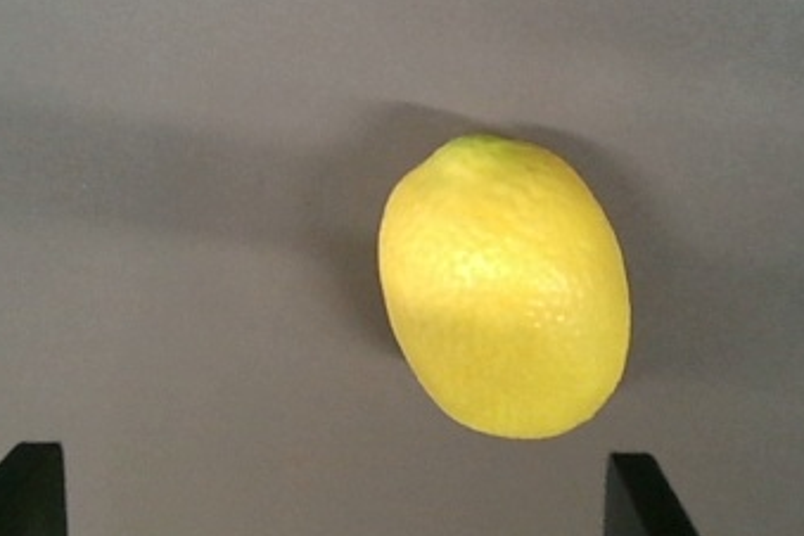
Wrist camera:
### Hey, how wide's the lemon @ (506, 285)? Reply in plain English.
In reality, the lemon @ (506, 285) is 60 mm wide.

